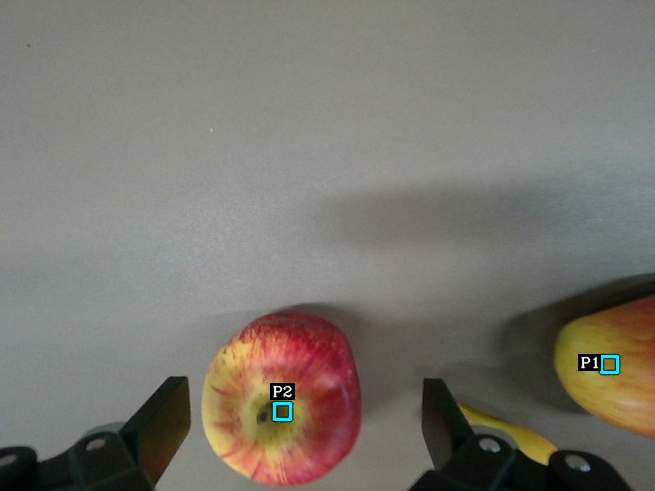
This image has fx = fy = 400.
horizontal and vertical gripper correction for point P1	125 millimeters to the right, 15 millimeters up
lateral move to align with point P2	9 millimeters to the left
